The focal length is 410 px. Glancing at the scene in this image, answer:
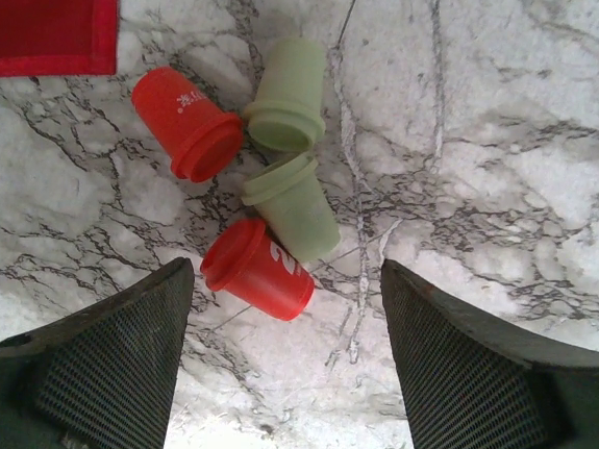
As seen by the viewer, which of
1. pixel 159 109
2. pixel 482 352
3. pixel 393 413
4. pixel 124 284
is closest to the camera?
pixel 482 352

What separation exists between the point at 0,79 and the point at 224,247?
126 millimetres

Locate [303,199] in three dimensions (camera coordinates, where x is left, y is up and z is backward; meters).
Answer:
(-0.002, 0.010, -0.170)

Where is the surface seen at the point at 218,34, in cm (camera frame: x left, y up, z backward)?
(3.9, 9.0, -19.1)

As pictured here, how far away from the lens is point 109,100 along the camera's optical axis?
0.183 m

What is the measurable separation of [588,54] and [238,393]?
0.259m

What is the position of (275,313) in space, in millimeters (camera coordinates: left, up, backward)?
(10, -38, -176)

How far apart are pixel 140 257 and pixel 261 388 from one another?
0.085 m

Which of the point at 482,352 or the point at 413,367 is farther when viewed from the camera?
the point at 413,367

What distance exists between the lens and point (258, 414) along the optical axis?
196mm

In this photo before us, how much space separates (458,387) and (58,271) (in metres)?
0.172

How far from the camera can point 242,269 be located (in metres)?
0.158

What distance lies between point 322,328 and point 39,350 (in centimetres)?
14.7

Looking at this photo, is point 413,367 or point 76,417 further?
point 413,367

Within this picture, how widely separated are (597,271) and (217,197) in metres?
0.210

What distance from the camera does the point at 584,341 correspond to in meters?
0.227

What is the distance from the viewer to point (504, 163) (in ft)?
0.713

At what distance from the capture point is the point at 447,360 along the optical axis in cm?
8.4

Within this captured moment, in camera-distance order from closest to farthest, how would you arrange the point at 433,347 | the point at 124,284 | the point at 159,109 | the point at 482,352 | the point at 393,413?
the point at 482,352, the point at 433,347, the point at 159,109, the point at 124,284, the point at 393,413

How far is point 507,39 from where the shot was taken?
21.7 cm

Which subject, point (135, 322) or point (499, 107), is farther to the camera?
point (499, 107)

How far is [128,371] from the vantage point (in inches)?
3.69

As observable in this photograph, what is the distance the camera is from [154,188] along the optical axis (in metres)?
0.187
